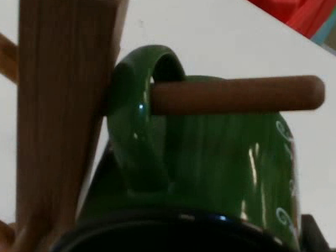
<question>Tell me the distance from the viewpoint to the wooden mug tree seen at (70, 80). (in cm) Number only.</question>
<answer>13.5</answer>
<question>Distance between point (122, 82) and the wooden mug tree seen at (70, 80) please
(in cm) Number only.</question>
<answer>1.4</answer>
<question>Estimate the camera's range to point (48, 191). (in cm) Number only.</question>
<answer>17.4</answer>
